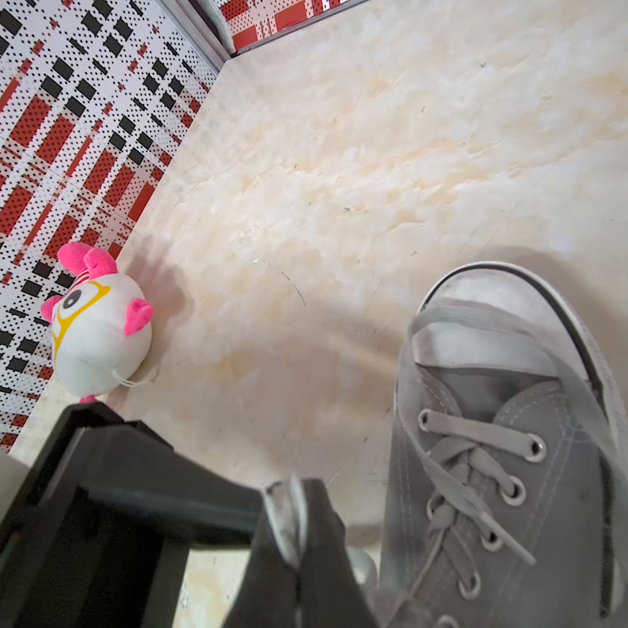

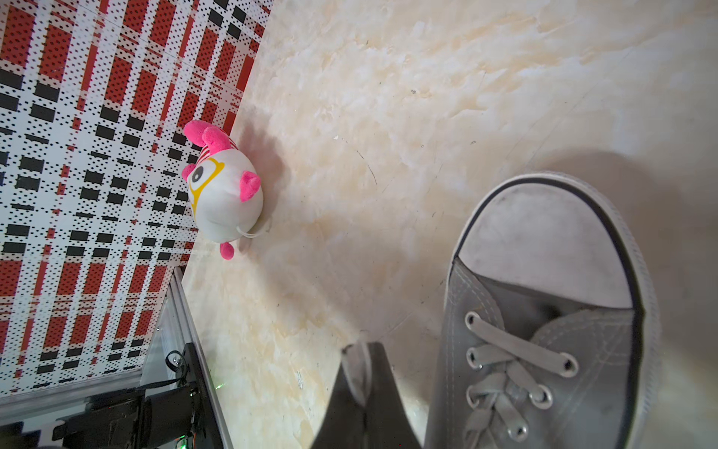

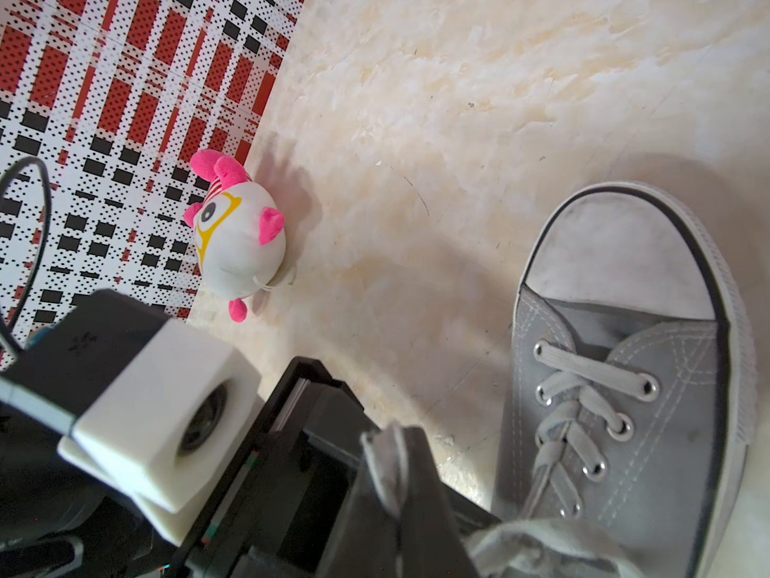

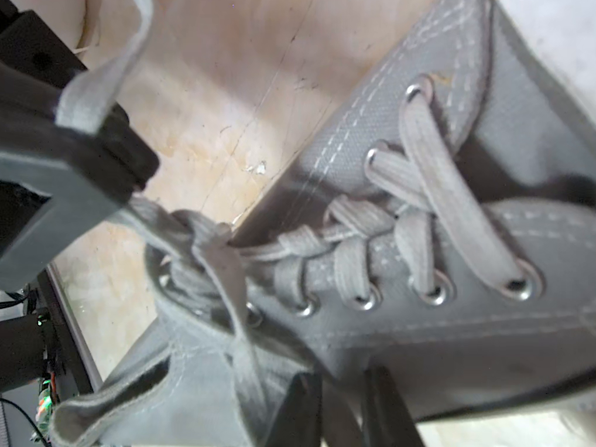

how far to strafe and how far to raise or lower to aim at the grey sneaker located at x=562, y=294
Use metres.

0.04 right / 0.04 up

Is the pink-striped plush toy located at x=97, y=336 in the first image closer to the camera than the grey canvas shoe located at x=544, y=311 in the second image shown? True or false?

false

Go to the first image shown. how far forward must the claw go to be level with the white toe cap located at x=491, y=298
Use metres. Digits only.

0.08

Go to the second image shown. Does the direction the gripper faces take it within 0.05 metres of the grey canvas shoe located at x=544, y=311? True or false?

false

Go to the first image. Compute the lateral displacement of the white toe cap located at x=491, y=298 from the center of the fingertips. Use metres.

0.09 right

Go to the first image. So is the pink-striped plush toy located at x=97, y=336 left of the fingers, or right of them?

left

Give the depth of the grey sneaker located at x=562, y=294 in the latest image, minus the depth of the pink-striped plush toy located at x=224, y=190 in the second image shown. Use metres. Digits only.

-0.25

